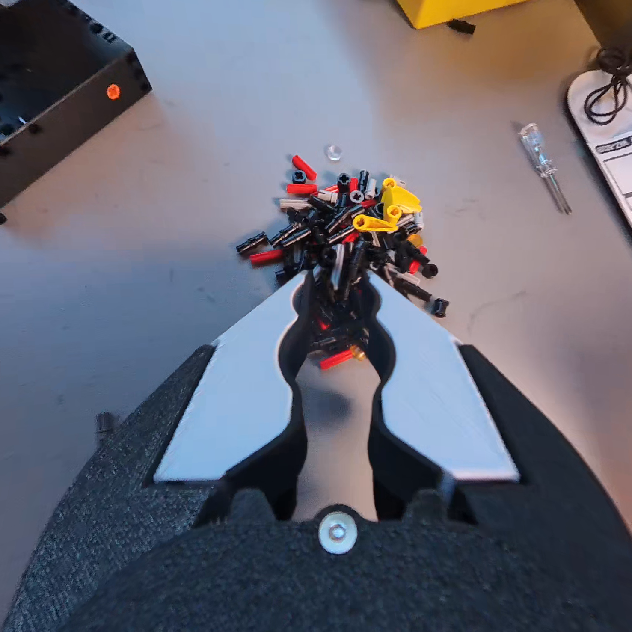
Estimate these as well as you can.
relative depth the point at <228, 307> wrt the point at <232, 364> - 8cm
the point at <535, 291> depth from viewpoint - 18cm
sensor-to-point at <54, 141> distance - 17cm
farther target (the point at <547, 497>, the point at <350, 211>) - the point at <350, 211>
camera-to-point at <364, 521> distance - 5cm
straight-line distance the point at <547, 497> to the point at <535, 291> - 15cm
distance from the point at <350, 211> to the point at <228, 307> - 8cm
